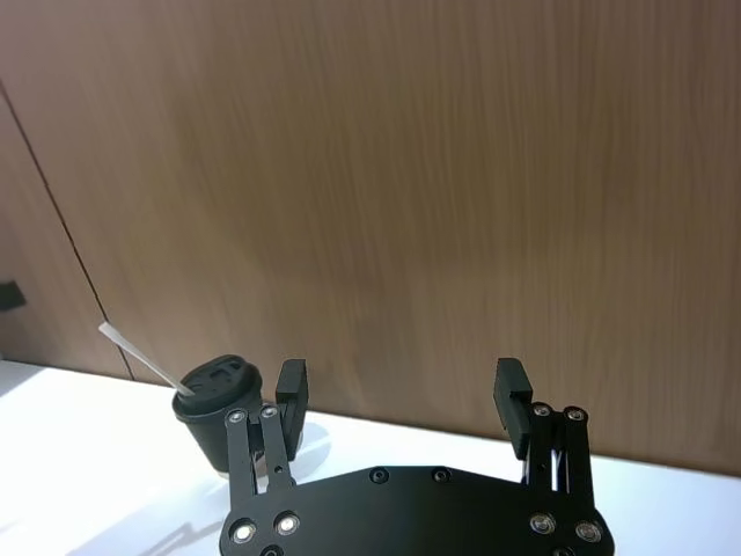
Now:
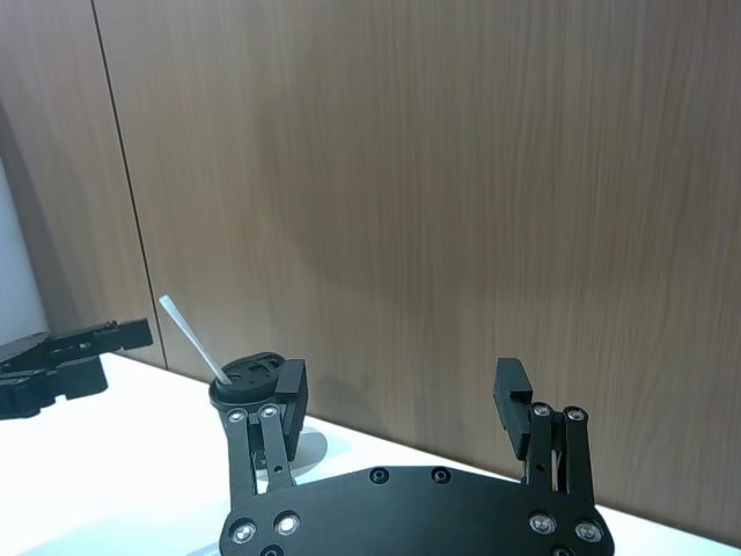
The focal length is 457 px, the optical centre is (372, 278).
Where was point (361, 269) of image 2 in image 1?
[306, 258]
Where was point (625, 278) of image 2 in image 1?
[561, 237]
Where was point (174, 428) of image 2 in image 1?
[148, 441]
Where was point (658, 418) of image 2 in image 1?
[607, 364]
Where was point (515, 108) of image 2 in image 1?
[432, 78]
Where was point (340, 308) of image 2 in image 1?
[293, 299]
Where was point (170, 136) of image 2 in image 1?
[83, 144]
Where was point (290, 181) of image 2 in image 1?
[218, 178]
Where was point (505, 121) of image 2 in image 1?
[423, 93]
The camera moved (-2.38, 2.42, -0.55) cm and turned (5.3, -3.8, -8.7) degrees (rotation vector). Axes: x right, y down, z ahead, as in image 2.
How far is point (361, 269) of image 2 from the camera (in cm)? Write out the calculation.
Match in image 1: (306, 258)
Lens distortion: small
With the camera's turn undone = (306, 258) rotated by (-5.3, 3.8, 8.7) degrees = (337, 293)
Disparity in x = 337 - 361 = -24 px
Pixels from centre = 337 - 372 = -35 px
Depth = (focal length · move right - pixels from centre · move ahead) / disparity = (457 · (-2.38) - (-35) · (-0.55)) / (-24) = (-1087.66 - 19.25) / (-24) = -1106.91 / (-24) = 46.1 cm
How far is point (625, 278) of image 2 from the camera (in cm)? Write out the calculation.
Match in image 1: (561, 237)
Lens distortion: small
With the camera's turn undone = (561, 237) rotated by (-5.3, 3.8, 8.7) degrees = (598, 311)
Disparity in y = 311 - 278 = 33 px
Pixels from centre = 311 - 278 = 33 px
Depth = (focal length · move down - pixels from centre · move ahead) / disparity = (457 · 2.42 - 33 · (-0.55)) / 33 = (1105.94 - (-18.15)) / 33 = 1124.09 / 33 = 34.1 cm
